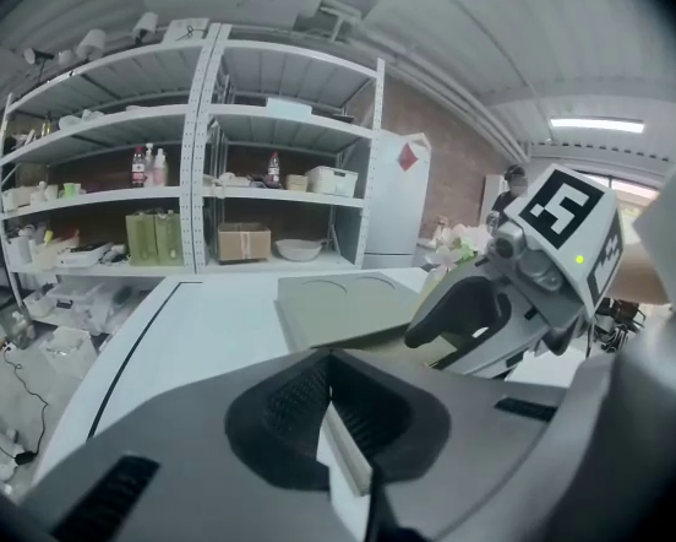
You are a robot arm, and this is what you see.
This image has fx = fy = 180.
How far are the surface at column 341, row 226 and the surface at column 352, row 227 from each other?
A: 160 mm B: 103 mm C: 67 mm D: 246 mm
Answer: D
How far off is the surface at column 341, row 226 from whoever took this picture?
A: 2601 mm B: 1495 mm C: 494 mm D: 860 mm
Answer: B
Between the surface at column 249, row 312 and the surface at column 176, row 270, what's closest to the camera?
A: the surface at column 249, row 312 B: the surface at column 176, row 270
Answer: A
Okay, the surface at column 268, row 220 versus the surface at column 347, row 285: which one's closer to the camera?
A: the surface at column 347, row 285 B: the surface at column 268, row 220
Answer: A
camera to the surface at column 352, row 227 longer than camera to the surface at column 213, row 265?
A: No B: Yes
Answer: B
